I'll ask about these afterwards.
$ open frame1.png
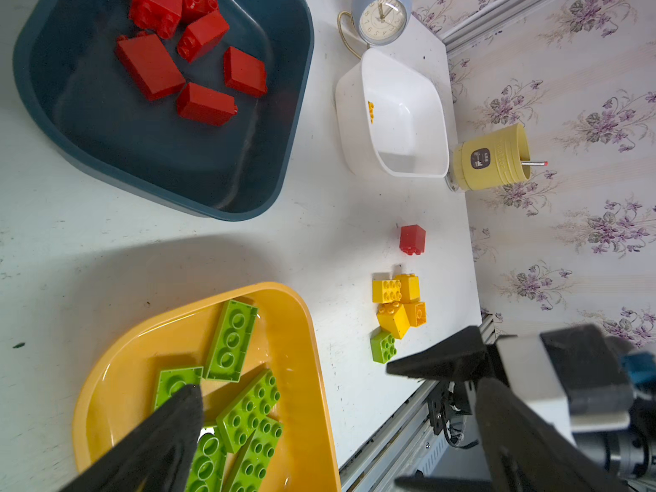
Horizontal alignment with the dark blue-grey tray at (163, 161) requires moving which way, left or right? Left
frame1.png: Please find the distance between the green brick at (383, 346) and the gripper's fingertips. 33.7 centimetres
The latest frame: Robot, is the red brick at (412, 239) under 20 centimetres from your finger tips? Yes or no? No
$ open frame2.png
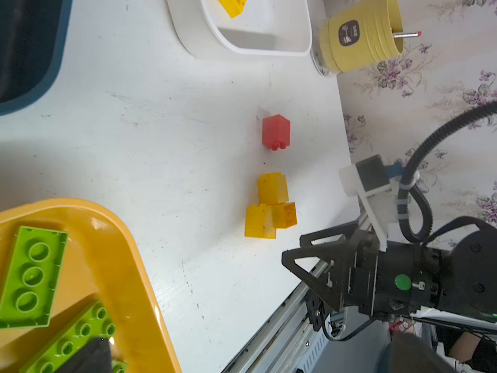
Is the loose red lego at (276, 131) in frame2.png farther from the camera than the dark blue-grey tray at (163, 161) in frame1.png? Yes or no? Yes
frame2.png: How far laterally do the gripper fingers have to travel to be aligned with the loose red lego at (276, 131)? 3.8 centimetres right
